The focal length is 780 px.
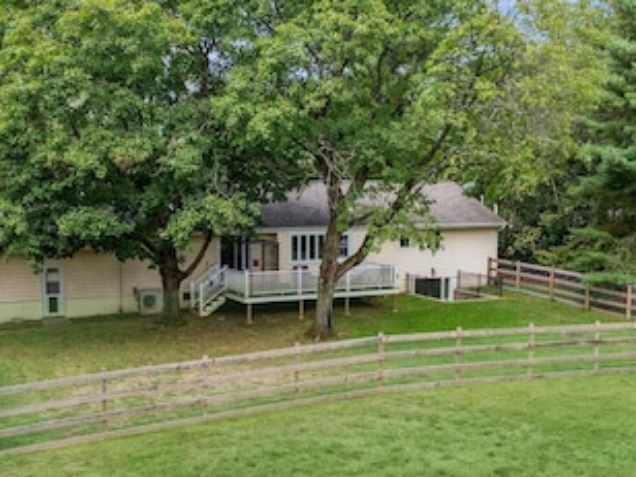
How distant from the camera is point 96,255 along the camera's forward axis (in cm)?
2338

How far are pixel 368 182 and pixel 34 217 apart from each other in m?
8.31

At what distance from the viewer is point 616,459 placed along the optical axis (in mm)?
10884

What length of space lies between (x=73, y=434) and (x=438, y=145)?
11.4 meters

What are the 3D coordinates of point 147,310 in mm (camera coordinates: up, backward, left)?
(-2261, -24062, 5255)

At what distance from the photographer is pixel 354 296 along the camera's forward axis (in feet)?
79.8

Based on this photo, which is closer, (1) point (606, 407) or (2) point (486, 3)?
(1) point (606, 407)

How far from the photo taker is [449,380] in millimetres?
15000

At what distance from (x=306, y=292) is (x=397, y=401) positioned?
977 centimetres

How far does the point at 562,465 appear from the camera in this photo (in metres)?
10.6

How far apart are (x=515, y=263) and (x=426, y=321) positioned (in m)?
6.83

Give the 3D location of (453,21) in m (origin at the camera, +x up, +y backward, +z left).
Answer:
(4.88, -18.28, -3.08)

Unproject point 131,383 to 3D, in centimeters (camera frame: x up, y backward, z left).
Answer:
(-296, -1573, 380)

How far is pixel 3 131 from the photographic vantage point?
17437 millimetres

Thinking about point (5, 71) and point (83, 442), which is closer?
point (83, 442)

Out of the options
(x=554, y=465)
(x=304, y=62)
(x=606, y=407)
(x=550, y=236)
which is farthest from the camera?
(x=550, y=236)

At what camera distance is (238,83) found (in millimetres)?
16935

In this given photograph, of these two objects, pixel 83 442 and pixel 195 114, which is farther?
pixel 195 114

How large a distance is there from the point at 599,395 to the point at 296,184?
31.5ft

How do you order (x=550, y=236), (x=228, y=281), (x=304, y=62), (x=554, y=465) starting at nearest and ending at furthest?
1. (x=554, y=465)
2. (x=304, y=62)
3. (x=228, y=281)
4. (x=550, y=236)

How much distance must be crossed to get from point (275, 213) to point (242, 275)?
359cm

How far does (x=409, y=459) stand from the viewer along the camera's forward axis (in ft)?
35.7

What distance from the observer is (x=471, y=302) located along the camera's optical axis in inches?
1020
